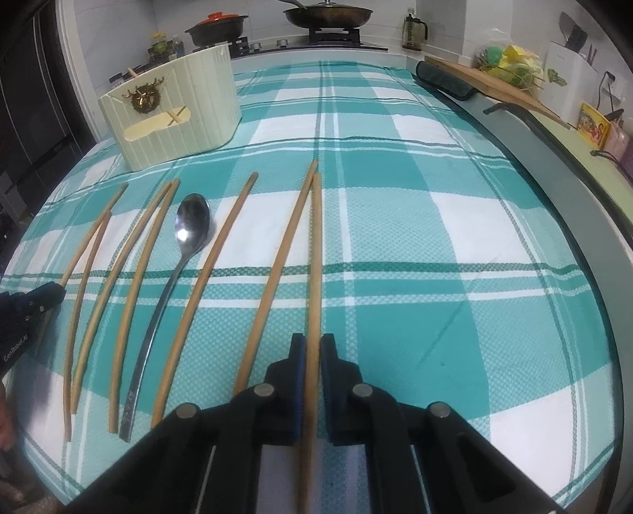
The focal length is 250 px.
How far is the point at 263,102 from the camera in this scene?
14.28 inches

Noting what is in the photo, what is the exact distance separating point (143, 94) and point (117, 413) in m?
0.292

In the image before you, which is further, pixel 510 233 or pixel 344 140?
pixel 344 140

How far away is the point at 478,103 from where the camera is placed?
0.272 meters

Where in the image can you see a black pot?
(215, 28)

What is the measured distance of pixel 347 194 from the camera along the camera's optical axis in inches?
7.61

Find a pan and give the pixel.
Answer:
(328,13)

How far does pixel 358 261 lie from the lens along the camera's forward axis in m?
0.153

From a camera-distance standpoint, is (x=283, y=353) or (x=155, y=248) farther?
(x=155, y=248)

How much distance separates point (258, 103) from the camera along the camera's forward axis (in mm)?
359

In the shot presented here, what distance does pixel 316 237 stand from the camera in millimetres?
166

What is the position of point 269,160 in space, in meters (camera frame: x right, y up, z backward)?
(-0.046, 0.095, -0.233)

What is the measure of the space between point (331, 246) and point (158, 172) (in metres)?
0.235

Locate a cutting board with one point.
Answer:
(492, 83)

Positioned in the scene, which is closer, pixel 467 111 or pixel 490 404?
pixel 490 404

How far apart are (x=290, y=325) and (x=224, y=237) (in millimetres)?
81

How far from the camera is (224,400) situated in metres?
0.105

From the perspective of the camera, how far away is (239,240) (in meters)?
0.169

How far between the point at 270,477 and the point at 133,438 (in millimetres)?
83

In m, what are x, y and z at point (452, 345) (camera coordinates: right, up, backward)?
(0.074, -0.047, -0.116)
